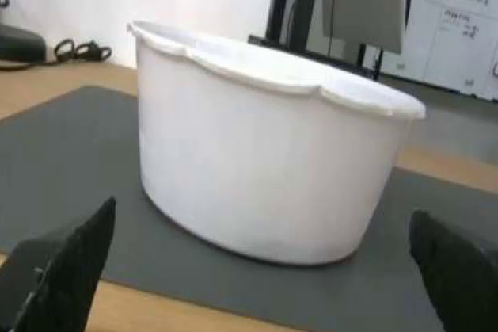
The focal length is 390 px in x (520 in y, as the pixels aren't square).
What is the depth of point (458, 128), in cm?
305.7
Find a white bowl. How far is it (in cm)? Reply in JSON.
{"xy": [270, 146], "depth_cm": 22.5}
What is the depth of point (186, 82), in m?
0.225
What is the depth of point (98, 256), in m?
0.117
